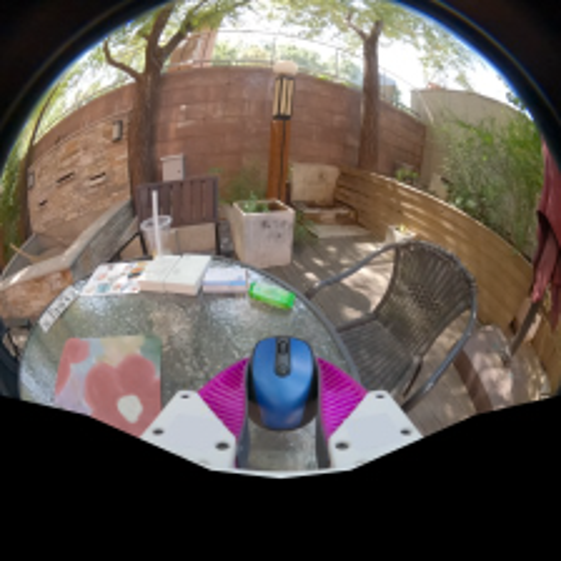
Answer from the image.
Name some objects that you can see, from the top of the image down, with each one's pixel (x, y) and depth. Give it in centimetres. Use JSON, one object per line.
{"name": "wooden lamp post", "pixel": [276, 149], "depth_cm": 186.7}
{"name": "brown wooden chair", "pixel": [191, 201], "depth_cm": 106.5}
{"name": "clear plastic cup", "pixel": [164, 224], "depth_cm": 49.7}
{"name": "white square planter", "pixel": [394, 234], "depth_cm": 223.3}
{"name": "white square planter", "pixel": [259, 239], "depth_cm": 171.8}
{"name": "colorful paper sheet", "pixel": [118, 276], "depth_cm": 46.5}
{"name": "black wicker chair", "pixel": [429, 289], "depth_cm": 72.0}
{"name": "green plastic case", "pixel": [276, 296], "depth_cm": 43.0}

